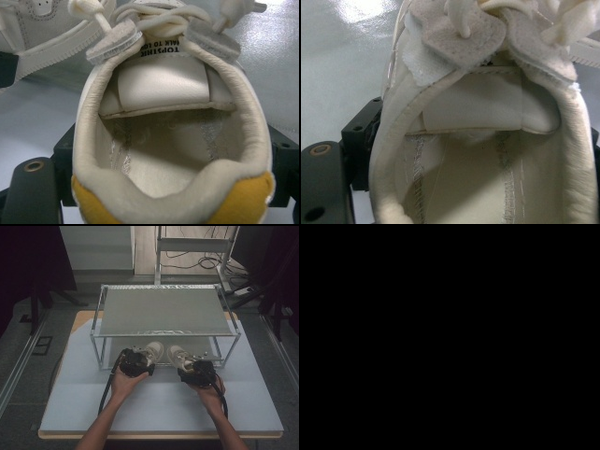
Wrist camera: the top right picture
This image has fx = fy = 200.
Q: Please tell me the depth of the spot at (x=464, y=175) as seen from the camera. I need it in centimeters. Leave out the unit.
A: 9.0
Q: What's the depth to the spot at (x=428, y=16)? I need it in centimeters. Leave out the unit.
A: 6.4
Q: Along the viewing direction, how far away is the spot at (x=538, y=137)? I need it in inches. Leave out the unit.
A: 2.9
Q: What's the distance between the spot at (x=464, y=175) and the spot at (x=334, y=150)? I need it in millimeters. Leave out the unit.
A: 53
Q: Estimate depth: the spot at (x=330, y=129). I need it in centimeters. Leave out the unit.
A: 14.7
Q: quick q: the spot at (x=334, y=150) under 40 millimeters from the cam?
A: no
